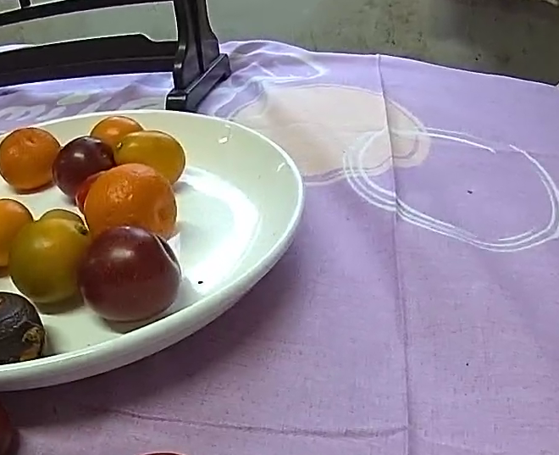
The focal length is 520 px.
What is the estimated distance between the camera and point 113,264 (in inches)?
7.45

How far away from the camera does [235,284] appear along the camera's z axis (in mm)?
186

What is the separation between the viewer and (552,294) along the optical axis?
0.24 m

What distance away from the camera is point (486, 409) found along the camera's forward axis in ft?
0.60

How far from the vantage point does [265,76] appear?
0.49 m

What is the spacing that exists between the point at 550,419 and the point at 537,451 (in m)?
0.02

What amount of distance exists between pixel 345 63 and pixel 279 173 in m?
0.28

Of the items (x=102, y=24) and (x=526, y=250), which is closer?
(x=526, y=250)

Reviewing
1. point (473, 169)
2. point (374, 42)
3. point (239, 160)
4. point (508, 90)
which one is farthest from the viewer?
point (374, 42)

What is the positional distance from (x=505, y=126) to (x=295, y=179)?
240mm

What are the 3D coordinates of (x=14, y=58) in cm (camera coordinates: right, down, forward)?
(-26.3, -19.7, 48.7)

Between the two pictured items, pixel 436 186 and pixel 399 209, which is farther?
pixel 436 186

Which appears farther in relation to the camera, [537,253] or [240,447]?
[537,253]

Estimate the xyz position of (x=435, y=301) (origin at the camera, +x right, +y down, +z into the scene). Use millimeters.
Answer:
(73, 30, 233)

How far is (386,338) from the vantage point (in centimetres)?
21.6

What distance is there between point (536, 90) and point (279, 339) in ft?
1.48

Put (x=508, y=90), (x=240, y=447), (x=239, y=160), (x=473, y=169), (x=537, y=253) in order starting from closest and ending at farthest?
(x=240, y=447)
(x=537, y=253)
(x=239, y=160)
(x=473, y=169)
(x=508, y=90)

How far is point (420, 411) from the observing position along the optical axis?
0.600 feet

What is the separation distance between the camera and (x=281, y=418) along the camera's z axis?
180 mm

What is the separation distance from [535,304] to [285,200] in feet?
0.44

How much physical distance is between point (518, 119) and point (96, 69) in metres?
0.39

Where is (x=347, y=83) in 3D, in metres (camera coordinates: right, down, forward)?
(0.064, -0.131, 0.458)

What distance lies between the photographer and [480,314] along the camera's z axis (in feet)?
0.74
